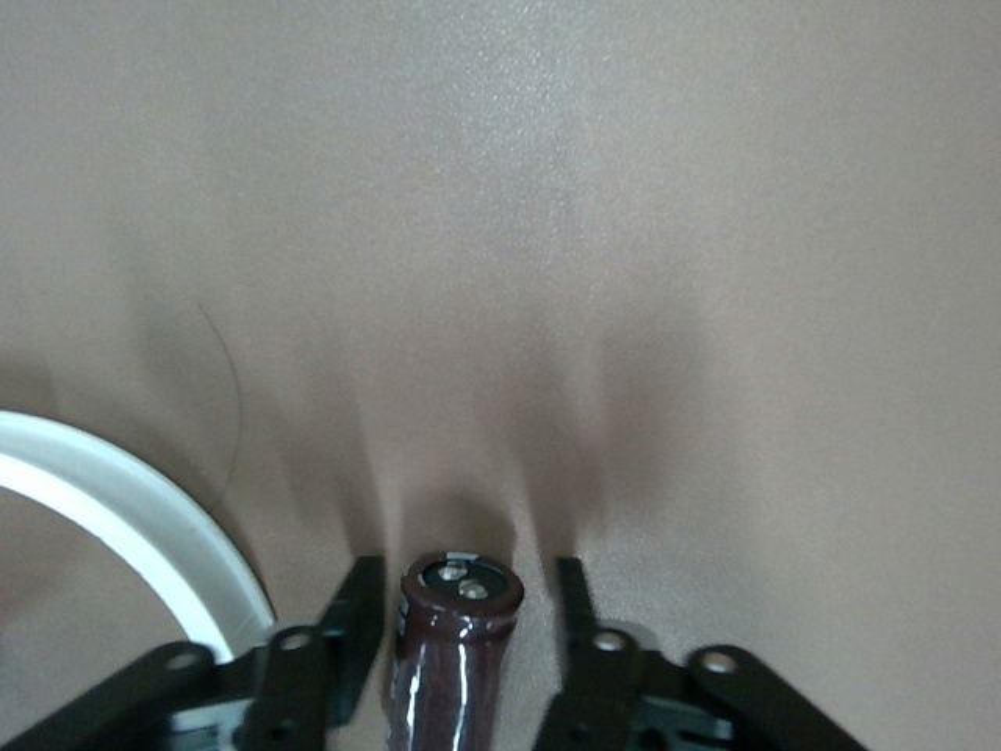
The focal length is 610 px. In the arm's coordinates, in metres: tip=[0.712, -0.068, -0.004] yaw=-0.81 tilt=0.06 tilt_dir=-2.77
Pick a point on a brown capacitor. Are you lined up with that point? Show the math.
Brown capacitor: pixel (452, 642)
Where the gripper would land: (467, 611)
Offset right in the image ≈ -0.001 m
Offset up in the image ≈ 0.009 m, after correcting for the viewing angle (in raw pixels, the point is below the landing spot)
Image right, in the arm's axes = (cos(yaw), sin(yaw)) = (cos(-0.81), sin(-0.81)) = (0.689, -0.724)
Image up, in the arm's axes = (-sin(yaw), cos(yaw)) = (0.724, 0.689)
Move = offset right · image right + offset up · image up = -0.001 · (0.689, -0.724) + 0.009 · (0.724, 0.689) = (0.006, 0.007) m
Goal = tip + move = (0.712, -0.068) + (0.006, 0.007) = (0.718, -0.061) m
Distance to move = √(0.006² + 0.007²) = 0.009 m
Lined up (within 0.02 m)? 0.009 < 0.02, so yes
